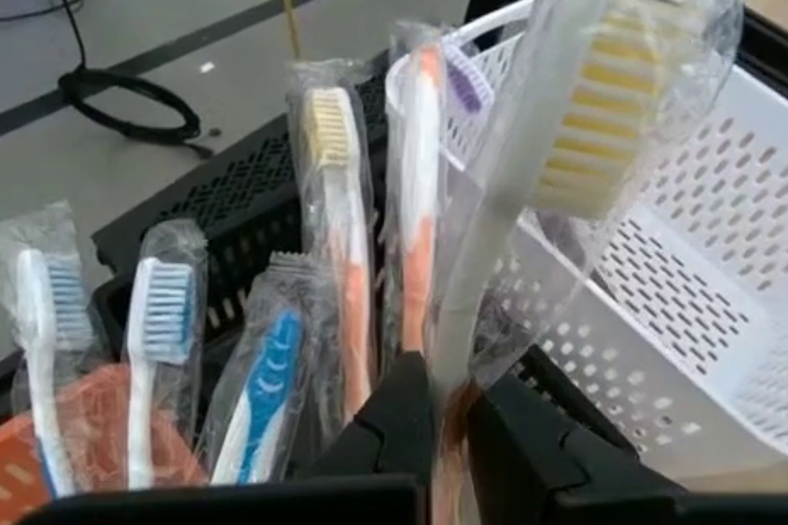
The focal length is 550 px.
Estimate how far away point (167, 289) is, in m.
0.154
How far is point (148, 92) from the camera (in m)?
1.155
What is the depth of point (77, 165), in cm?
128.8
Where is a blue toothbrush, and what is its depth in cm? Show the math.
Position in the image: (247, 461)
Opposite edges: (241, 393), (286, 408)
Span in pixels = sqrt((286 - 241)**2 + (408 - 393)**2) = 47 px
Actual span ~ 1.2 cm
Distance = focal length * actual span / span in pixels = 550 * 1.2 / 47 = 14.0 cm
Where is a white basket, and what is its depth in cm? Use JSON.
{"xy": [768, 265], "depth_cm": 26.3}
